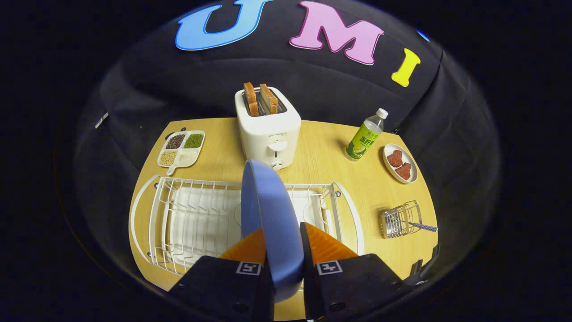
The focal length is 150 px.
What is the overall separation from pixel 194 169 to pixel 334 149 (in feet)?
1.435

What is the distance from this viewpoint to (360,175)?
43.0 centimetres

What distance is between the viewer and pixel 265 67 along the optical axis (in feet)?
1.231

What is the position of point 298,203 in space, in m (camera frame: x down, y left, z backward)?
(0.098, -0.019, -0.332)

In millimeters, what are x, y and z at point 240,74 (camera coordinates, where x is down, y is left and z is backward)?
(-360, 169, -378)

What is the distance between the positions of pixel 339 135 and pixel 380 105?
0.356 metres

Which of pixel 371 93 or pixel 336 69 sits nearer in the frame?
pixel 336 69

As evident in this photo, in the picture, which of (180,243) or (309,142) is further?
(309,142)

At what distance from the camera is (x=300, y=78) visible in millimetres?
435

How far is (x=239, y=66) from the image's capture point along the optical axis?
0.350 meters

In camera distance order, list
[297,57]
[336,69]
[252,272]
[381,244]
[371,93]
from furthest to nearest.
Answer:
[371,93] → [336,69] → [297,57] → [381,244] → [252,272]

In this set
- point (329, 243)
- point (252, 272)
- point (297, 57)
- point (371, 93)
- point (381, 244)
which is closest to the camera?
point (252, 272)

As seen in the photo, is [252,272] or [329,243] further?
[329,243]

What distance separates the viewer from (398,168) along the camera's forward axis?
0.464 metres

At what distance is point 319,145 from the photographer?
18.83 inches

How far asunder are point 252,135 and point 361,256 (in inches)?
10.43

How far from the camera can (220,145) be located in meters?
0.399

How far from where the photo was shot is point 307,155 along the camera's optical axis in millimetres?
442

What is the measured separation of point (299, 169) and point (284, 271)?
1.134ft

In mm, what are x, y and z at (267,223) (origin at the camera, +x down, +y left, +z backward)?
(45, 16, -93)

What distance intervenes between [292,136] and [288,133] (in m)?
0.015

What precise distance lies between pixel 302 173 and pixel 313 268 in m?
0.339

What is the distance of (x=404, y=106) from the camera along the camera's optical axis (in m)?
0.590
